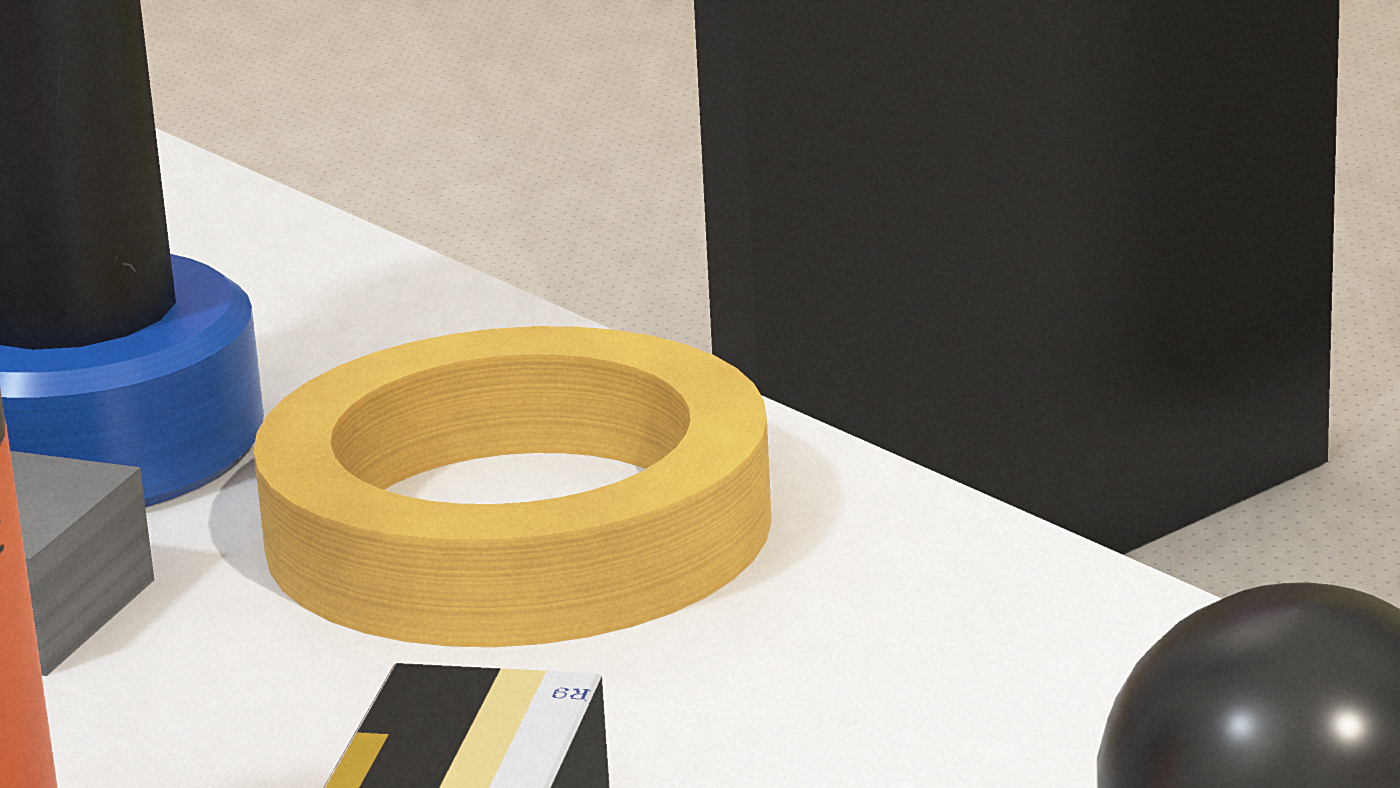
Determine the additional camera distance of the spot at pixel [674, 188] over the spot at pixel [457, 560]. Give it in cm. Leave out the unit.
274.6

Determine the additional camera distance of the spot at pixel [541, 149] over the spot at pixel [1372, 677]. Give it in cm. Leave out the unit.
301.8

Determine the additional camera distance of the spot at pixel [1330, 578] over the spot at pixel [496, 745]. Give it in cm. Leave out the unit.
203.4

